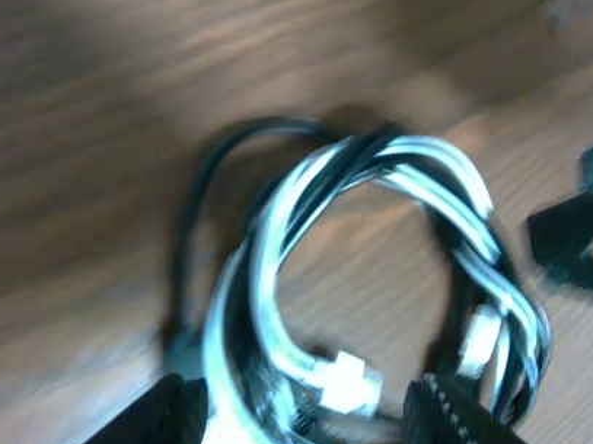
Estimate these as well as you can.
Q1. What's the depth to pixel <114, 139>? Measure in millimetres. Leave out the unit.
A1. 146

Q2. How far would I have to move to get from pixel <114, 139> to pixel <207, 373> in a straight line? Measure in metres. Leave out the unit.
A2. 0.078

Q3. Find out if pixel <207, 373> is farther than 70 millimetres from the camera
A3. Yes.

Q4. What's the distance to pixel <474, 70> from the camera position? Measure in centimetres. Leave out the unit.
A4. 20.3

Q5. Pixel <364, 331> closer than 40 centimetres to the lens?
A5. Yes.

